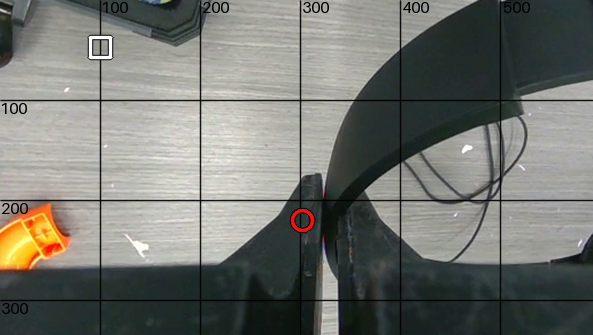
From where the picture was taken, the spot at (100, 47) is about 33.2 cm away.
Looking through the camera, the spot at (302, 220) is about 10.5 cm away.
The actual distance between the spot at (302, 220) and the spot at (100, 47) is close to 27.7 cm.
